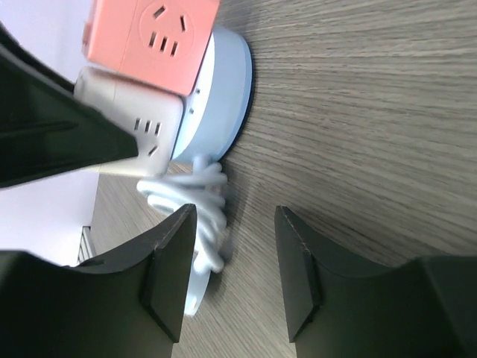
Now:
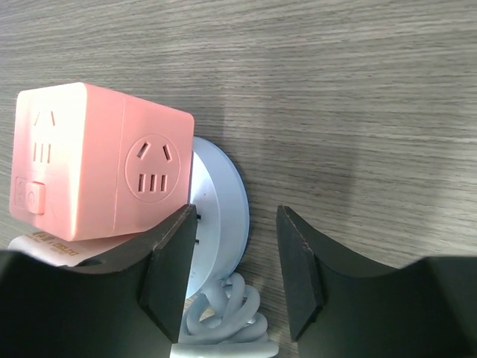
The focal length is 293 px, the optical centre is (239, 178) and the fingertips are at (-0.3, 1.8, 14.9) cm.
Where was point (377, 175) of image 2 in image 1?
[390, 104]
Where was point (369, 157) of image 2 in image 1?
[386, 82]
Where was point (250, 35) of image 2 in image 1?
out of view
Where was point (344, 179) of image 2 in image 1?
[354, 109]
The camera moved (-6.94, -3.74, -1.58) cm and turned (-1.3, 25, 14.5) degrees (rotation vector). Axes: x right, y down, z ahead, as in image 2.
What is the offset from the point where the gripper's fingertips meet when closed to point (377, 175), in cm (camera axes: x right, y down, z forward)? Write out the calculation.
Same point in image 1: (390, 104)
Lens distortion: small
Corrected for the turn = (390, 104) rotated by (1.3, -25, -14.5) degrees = (231, 88)
Disparity in x = 231 - 377 = -146 px
Pixels from centre = 231 - 239 = -8 px
Depth = (focal length * move right - pixels from centre * move ahead) / disparity = (293 * (-6.94) - (-8) * (-1.58)) / (-146) = (-2033.42 - 12.64) / (-146) = -2046.06 / (-146) = 14.0 cm
Right of the camera = (x - centre x) * depth / focal length = (377 - 239) * 14.0 / 293 = 6.6 cm
Down from the camera = (y - centre y) * depth / focal length = (175 - 178) * 14.0 / 293 = -0.1 cm
From the fingertips = (right, down, depth) - fingertips = (6.6, -0.1, 14.0) - (-0.3, 1.8, 14.9) = (6.9, -1.9, -0.9) cm
If I closed now, would that point be between the fingertips? no
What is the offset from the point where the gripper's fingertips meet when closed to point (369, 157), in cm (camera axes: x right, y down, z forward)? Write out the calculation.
Same point in image 1: (386, 82)
Lens distortion: small
Corrected for the turn = (386, 82) rotated by (1.3, -25, -14.5) degrees = (223, 68)
Disparity in x = 223 - 369 = -146 px
Pixels from centre = 223 - 239 = -16 px
Depth = (focal length * move right - pixels from centre * move ahead) / disparity = (293 * (-6.94) - (-16) * (-1.58)) / (-146) = (-2033.42 - 25.28) / (-146) = -2058.7 / (-146) = 14.1 cm
Right of the camera = (x - centre x) * depth / focal length = (369 - 239) * 14.1 / 293 = 6.3 cm
Down from the camera = (y - centre y) * depth / focal length = (157 - 178) * 14.1 / 293 = -1.0 cm
From the fingertips = (right, down, depth) - fingertips = (6.3, -1.0, 14.1) - (-0.3, 1.8, 14.9) = (6.6, -2.8, -0.8) cm
If I closed now, would that point be between the fingertips? no
